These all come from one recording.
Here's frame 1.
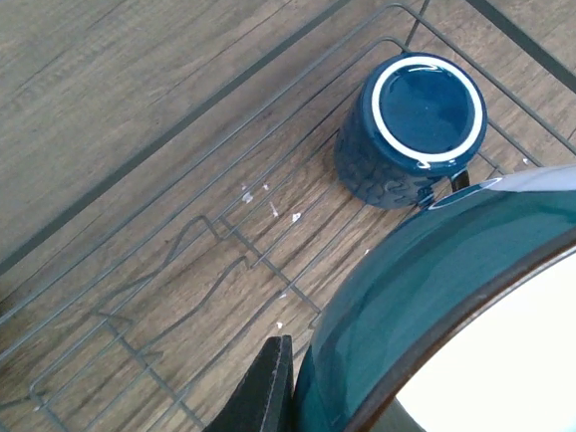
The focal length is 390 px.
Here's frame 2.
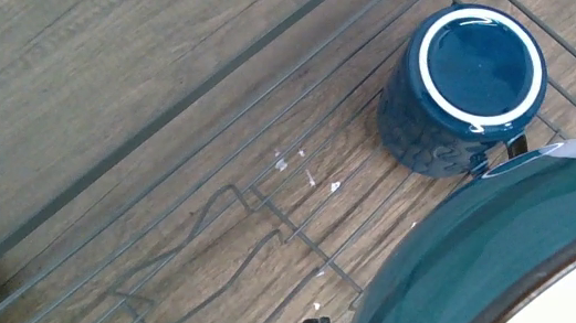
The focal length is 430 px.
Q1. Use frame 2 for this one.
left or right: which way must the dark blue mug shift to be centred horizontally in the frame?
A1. left

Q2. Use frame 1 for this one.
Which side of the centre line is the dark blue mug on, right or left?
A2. right

